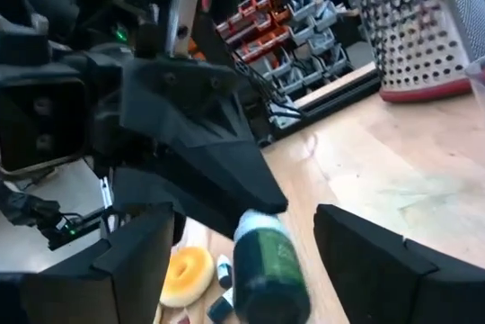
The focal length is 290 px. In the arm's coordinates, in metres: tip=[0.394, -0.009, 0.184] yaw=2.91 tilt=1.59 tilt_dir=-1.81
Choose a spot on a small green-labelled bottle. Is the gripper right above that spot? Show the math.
Small green-labelled bottle: at (271, 265)
Spot straight below the gripper: (242, 213)
Error right in the image ≈ 0.006 m
Error up in the image ≈ -0.035 m
Image right, in the arm's axes = (cos(yaw), sin(yaw)) = (cos(2.91), sin(2.91)) = (-0.973, 0.230)
Image up, in the arm's axes = (-sin(yaw), cos(yaw)) = (-0.230, -0.973)
Move = error right * image right + error up * image up = 0.006 * (-0.973, 0.230) + (-0.035) * (-0.230, -0.973) = (0.002, 0.035) m
Target = tip + move = (0.394, -0.009) + (0.002, 0.035) = (0.396, 0.026) m
Distance to move = sqrt(0.002^2 + 0.035^2) = 0.035 m
Lined up (within 0.02 m)? 0.035 >= 0.02, so no
